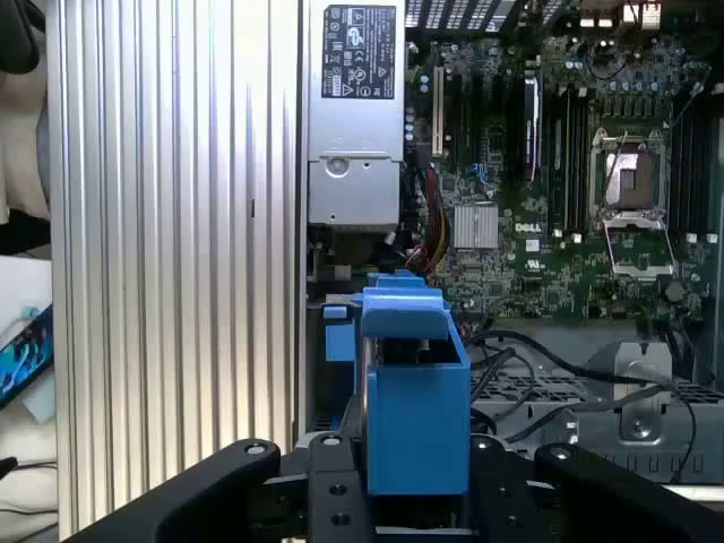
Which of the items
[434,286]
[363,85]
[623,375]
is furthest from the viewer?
[434,286]

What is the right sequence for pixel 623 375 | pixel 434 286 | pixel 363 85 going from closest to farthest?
pixel 363 85 → pixel 623 375 → pixel 434 286

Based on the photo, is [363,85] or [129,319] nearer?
[363,85]

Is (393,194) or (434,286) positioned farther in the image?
(434,286)

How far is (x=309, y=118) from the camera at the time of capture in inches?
12.07

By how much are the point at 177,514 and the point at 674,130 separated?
1.777 feet

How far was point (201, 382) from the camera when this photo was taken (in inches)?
18.86

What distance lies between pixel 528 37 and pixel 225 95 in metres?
0.32

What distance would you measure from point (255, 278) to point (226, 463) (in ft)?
1.26

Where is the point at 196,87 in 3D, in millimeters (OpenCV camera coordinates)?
(-175, -202, 473)

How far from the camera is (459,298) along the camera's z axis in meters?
0.46

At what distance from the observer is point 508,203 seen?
1.486ft

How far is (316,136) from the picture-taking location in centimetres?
30.7

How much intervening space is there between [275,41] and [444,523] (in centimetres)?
49.4

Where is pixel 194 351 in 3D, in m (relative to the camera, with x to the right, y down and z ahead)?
(-0.178, 0.079, 0.477)

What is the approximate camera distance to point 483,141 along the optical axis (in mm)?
450

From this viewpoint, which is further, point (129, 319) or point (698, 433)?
point (129, 319)

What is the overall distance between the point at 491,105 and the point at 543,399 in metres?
0.29

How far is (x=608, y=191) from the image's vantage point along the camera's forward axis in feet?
1.48

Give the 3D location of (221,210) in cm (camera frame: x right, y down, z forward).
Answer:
(-14.9, -7.1, 47.6)

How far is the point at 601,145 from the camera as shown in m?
0.45

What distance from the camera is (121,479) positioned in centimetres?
48.1

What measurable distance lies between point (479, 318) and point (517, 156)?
6.37 inches
